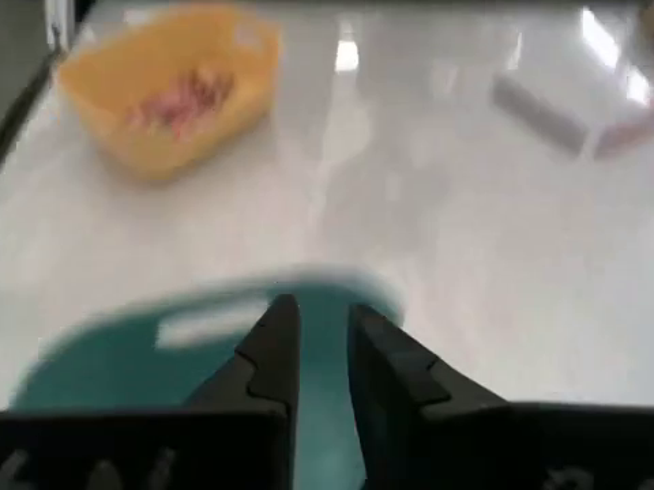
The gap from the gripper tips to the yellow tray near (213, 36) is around 34 cm.
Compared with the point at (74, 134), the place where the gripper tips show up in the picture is lower.
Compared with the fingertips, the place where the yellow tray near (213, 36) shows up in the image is higher.
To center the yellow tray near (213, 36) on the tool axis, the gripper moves 7 cm to the left and 9 cm up.
